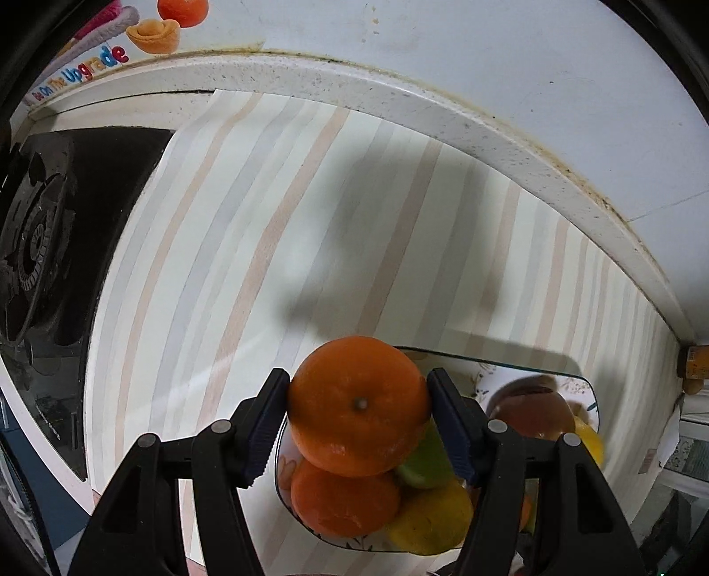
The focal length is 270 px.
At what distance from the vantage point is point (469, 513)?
117mm

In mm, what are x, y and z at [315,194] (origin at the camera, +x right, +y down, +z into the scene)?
(-29, -75, 181)

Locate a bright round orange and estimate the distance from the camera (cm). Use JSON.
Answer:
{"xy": [359, 405], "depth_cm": 9.1}

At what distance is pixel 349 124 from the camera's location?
18.8 cm

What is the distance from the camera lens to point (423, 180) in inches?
7.43

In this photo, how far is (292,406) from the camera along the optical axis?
0.10 meters

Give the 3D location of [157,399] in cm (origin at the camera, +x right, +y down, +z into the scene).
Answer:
(-15.5, 7.7, 16.0)

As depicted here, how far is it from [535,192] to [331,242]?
188mm

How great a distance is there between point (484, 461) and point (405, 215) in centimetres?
16.3

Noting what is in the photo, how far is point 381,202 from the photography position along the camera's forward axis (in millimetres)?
185

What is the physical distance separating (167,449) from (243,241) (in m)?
0.15

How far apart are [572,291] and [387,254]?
7.12 inches

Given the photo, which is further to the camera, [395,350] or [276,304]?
[276,304]

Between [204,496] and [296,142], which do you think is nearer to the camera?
[204,496]

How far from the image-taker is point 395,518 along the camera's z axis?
12.2cm

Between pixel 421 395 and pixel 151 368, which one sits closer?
pixel 421 395

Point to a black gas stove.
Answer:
(40, 248)

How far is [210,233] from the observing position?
0.17 metres

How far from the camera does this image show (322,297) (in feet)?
0.58
